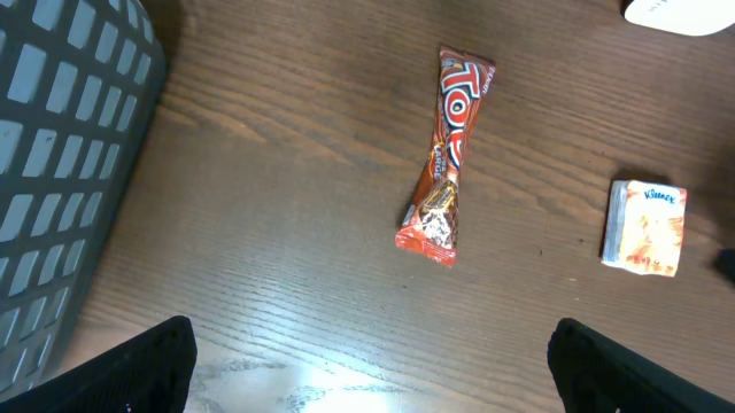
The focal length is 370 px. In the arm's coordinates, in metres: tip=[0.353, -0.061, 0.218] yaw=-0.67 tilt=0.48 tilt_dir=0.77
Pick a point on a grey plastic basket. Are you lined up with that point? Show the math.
Grey plastic basket: at (83, 64)
Spot straight below the gripper: (350, 250)
Gap right in the image: about -0.151 m
Gap up in the image: about 0.111 m
Image right, in the arm's axes = (cos(yaw), sin(yaw)) = (cos(-0.67), sin(-0.67)) = (0.784, -0.621)
Image up, in the arm's axes = (-sin(yaw), cos(yaw)) = (0.621, 0.784)
Move = gap right * image right + gap up * image up = -0.151 * (0.784, -0.621) + 0.111 * (0.621, 0.784) = (-0.049, 0.181) m
New position = tip + move = (0.353, -0.061) + (-0.049, 0.181) = (0.304, 0.120) m
Length of the move = sqrt((-0.049)^2 + 0.181^2) = 0.188 m
Lined up (within 0.02 m)? 0.188 >= 0.02, so no
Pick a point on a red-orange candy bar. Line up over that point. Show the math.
Red-orange candy bar: at (427, 233)
Spot straight below the gripper: (350, 250)
Gap right in the image: about 0.062 m
Gap up in the image: about 0.016 m
Image right, in the arm's axes = (cos(yaw), sin(yaw)) = (cos(-0.67), sin(-0.67)) = (0.784, -0.621)
Image up, in the arm's axes = (-sin(yaw), cos(yaw)) = (0.621, 0.784)
Move = gap right * image right + gap up * image up = 0.062 * (0.784, -0.621) + 0.016 * (0.621, 0.784) = (0.059, -0.026) m
New position = tip + move = (0.353, -0.061) + (0.059, -0.026) = (0.412, -0.087) m
Length of the move = sqrt(0.059^2 + (-0.026)^2) = 0.064 m
Lined up to begin with (within 0.02 m)? 0.064 >= 0.02, so no
